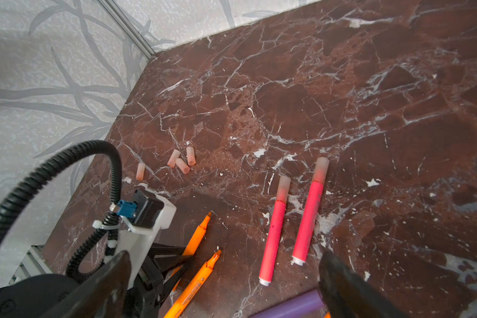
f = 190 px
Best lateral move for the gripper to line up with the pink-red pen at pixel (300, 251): right.
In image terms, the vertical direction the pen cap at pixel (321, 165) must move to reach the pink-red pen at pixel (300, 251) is down.
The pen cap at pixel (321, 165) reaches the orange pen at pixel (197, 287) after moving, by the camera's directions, 17.3 cm to the left, 16.2 cm down and 0.7 cm forward.
